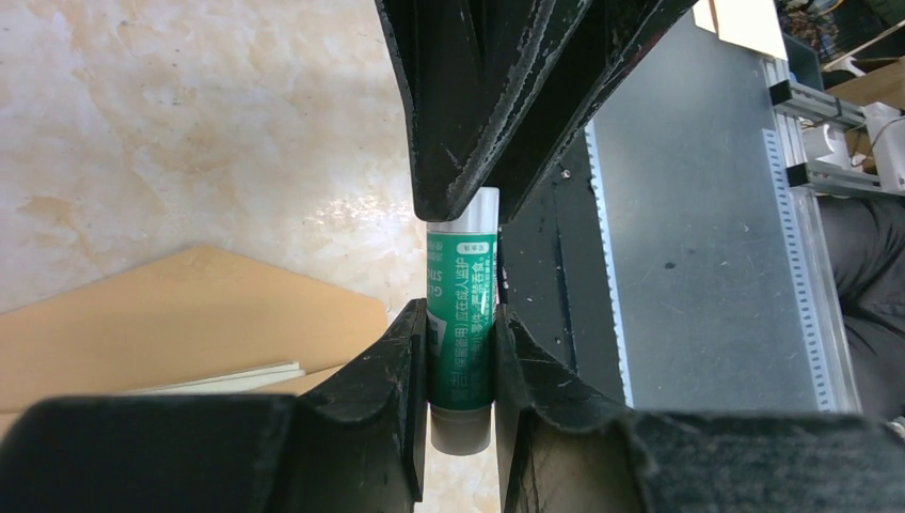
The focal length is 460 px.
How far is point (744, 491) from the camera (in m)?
0.029
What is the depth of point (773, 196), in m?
0.621
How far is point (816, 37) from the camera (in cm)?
283.7
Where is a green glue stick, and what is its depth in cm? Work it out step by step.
Position in the image: (463, 237)
Opposite edges: (428, 321), (492, 321)
Size in pixels = 492 - 428 = 64 px
Real size ≈ 1.7 cm
Depth = focal length * real size / size in pixels = 460 * 1.7 / 64 = 12.2 cm
